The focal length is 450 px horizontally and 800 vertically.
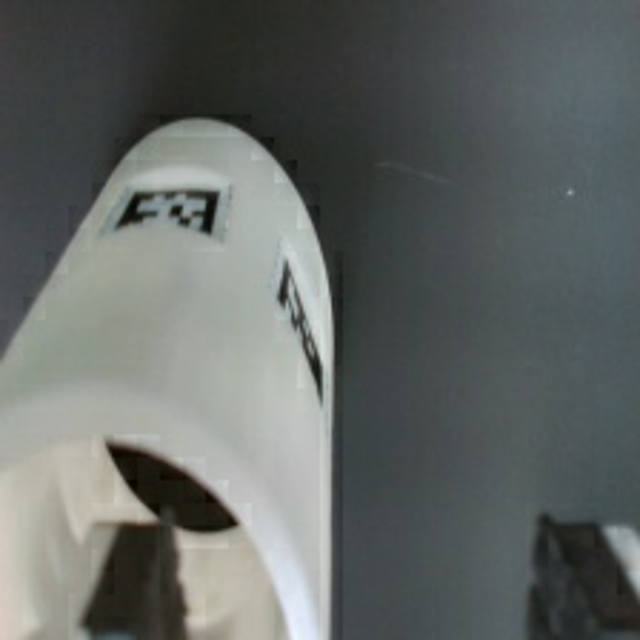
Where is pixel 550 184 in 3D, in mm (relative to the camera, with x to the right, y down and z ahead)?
(82, -27, 165)

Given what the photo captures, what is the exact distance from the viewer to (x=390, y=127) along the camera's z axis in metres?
0.156

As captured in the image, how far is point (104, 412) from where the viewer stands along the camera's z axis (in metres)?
0.062

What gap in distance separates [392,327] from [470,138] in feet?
0.151

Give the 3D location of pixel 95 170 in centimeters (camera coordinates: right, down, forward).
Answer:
(-7.4, -2.6, 14.7)

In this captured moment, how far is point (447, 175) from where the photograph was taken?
0.160 meters

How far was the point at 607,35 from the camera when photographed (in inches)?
6.27

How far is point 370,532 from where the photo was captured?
0.177 m

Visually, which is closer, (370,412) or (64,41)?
(64,41)

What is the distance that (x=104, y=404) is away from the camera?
0.202 ft

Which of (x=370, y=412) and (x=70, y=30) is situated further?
(x=370, y=412)

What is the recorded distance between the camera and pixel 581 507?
186 mm

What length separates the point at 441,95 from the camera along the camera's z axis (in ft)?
0.512

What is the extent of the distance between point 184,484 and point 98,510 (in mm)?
32

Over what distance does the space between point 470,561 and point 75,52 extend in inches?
6.94

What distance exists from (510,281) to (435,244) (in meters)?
0.030

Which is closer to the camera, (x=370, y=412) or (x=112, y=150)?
(x=112, y=150)

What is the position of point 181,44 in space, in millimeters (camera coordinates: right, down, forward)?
(-46, -49, 145)

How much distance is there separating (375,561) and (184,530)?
0.074 m

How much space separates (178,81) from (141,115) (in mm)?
14

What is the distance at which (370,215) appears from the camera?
15.9 cm
